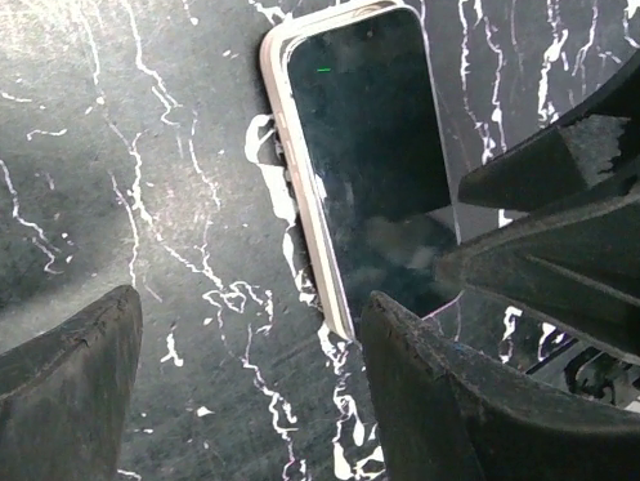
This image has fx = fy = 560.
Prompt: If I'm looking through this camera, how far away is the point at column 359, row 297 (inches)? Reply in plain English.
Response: Approximately 10.5 inches.

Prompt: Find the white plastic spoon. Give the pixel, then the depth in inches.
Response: This image doesn't seem to have a white plastic spoon in it.

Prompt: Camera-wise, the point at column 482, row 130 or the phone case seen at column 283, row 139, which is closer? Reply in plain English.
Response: Looks like the phone case seen at column 283, row 139.

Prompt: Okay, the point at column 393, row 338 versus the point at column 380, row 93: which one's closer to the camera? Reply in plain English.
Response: The point at column 393, row 338 is nearer.

